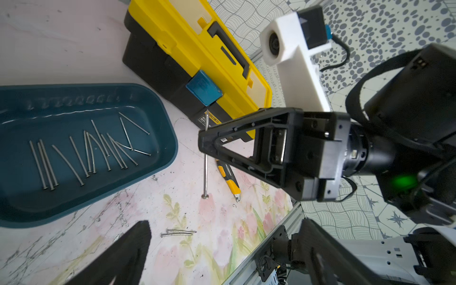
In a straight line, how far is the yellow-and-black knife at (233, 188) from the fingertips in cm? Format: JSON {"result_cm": 39.7}
